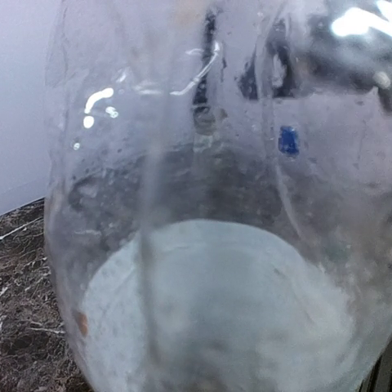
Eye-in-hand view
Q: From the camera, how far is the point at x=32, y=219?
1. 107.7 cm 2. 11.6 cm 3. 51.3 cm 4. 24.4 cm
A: 3
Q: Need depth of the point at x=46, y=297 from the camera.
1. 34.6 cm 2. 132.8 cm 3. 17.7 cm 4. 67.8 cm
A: 1
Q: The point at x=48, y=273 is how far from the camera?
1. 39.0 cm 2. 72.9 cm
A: 1
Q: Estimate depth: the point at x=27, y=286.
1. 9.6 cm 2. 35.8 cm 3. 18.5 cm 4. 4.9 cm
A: 2
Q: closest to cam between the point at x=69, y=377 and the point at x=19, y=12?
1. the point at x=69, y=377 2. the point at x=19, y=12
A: 1
